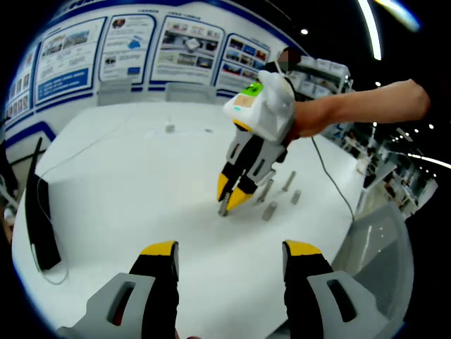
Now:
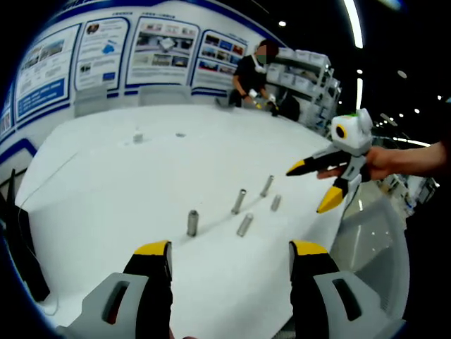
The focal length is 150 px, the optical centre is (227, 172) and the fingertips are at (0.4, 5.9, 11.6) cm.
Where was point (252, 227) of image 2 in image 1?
[275, 216]
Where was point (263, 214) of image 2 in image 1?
[285, 205]
